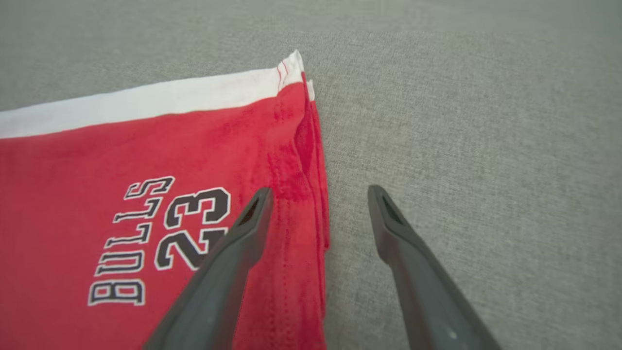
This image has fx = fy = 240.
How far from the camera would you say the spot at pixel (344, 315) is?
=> 101mm
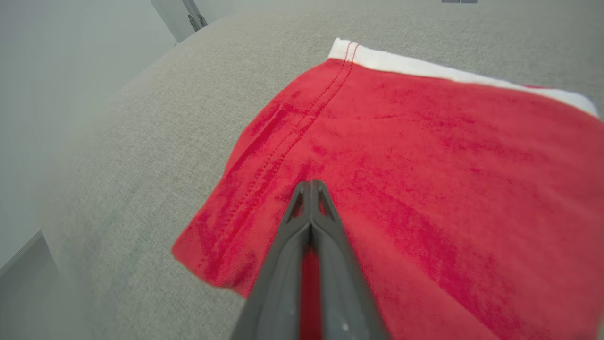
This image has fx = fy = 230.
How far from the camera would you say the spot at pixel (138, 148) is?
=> 251mm
